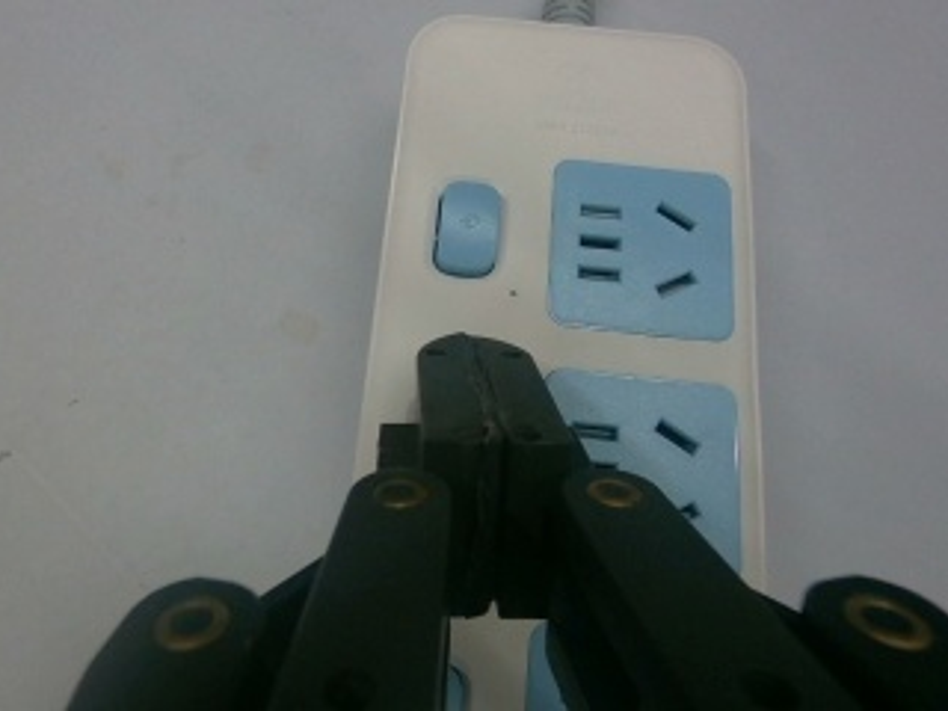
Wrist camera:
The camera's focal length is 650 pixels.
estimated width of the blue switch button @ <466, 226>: 1.2 centimetres
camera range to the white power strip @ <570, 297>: 11.8 centimetres
